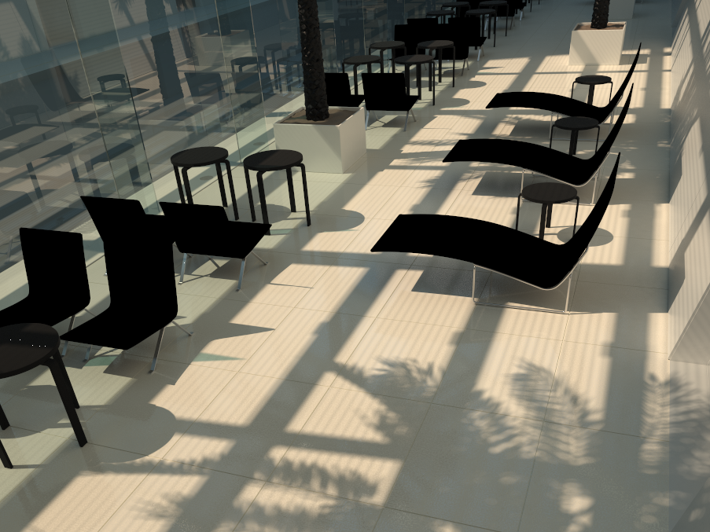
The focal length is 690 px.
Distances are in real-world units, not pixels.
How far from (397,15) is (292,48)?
5.73 metres

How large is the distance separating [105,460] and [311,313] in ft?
7.88

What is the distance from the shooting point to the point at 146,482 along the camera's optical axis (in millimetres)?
4420

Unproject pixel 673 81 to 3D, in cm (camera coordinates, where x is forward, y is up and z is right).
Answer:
(1308, 319, 564)

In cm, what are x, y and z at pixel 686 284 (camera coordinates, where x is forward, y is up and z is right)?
(574, -16, 272)

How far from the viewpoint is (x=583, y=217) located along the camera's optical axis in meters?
8.06

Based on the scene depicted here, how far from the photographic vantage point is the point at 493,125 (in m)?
11.7

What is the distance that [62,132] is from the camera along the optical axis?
7.34m

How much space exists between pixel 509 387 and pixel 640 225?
11.4 feet

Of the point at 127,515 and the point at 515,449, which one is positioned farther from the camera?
the point at 515,449

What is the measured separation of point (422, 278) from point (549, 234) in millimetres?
1702

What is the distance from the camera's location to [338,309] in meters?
6.46

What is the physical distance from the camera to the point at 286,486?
4.29 metres

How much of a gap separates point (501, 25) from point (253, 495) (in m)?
19.0

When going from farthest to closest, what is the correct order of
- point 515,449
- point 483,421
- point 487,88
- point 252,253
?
point 487,88
point 252,253
point 483,421
point 515,449

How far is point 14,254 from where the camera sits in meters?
6.76

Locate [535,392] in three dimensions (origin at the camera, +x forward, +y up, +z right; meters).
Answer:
(5.08, -0.94, 1.35)

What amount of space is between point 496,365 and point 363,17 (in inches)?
442

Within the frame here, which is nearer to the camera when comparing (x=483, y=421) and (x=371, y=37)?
(x=483, y=421)

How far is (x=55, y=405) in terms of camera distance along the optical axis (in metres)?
5.30

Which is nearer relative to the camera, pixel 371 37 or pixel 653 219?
pixel 653 219

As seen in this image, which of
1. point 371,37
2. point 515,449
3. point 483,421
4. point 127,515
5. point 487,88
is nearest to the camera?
point 127,515

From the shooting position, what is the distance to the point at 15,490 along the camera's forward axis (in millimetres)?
4419
